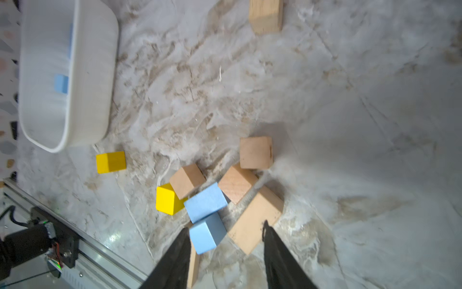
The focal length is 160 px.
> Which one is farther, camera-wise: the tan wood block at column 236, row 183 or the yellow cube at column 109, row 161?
the yellow cube
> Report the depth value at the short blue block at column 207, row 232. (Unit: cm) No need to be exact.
19 cm
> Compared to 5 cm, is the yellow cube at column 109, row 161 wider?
no
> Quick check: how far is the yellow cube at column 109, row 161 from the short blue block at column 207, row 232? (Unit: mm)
192 mm
